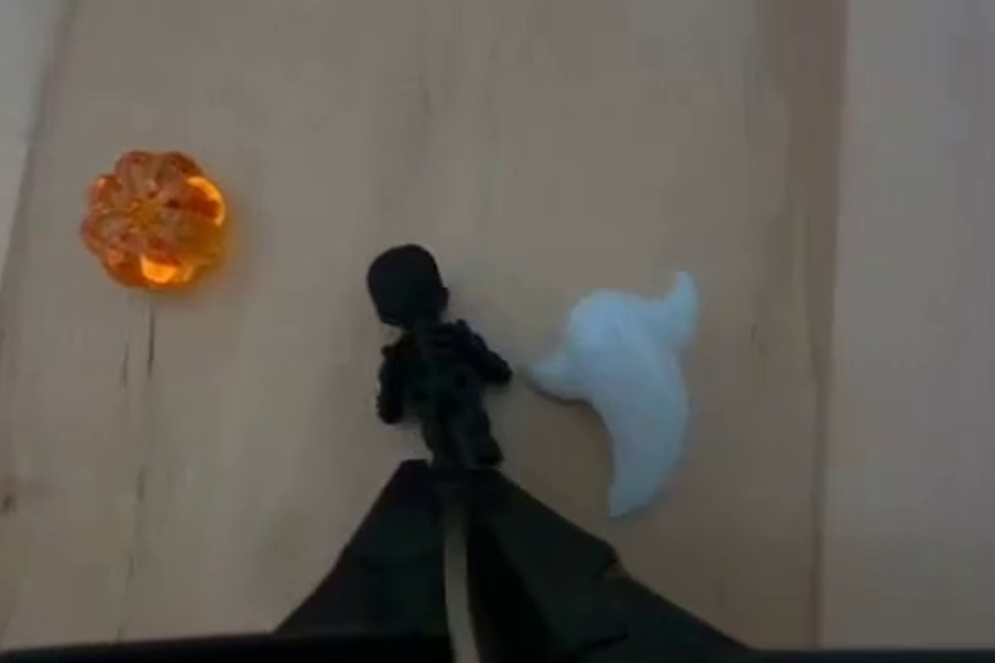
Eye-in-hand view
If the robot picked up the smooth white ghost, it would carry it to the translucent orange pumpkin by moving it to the left in the frame.
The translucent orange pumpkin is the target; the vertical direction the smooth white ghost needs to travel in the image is up.
